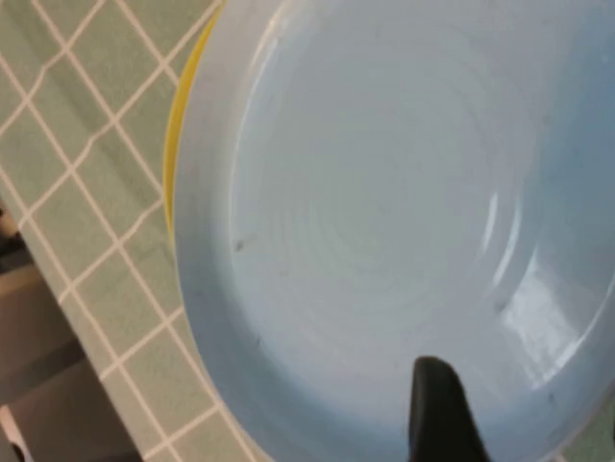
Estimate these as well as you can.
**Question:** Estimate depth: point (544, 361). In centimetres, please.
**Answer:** 19.4 centimetres.

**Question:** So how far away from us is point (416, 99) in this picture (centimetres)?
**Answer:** 20.6 centimetres.

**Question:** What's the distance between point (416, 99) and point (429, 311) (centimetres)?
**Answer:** 7.6 centimetres.

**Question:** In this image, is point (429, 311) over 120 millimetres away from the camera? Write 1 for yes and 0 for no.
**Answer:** 1

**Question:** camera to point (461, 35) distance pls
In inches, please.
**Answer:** 7.7 inches.

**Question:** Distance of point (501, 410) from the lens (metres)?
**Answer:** 0.203 metres.

